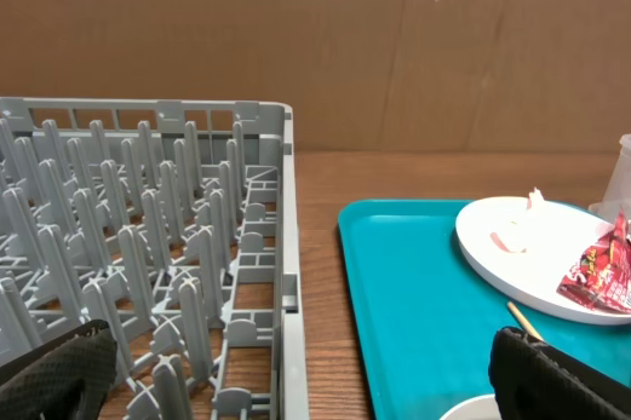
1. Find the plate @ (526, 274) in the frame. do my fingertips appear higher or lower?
lower
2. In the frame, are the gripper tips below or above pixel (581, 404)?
above
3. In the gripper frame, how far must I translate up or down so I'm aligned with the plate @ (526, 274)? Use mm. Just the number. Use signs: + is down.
148
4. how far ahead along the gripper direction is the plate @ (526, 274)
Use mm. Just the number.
229
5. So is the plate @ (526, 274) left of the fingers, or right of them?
right
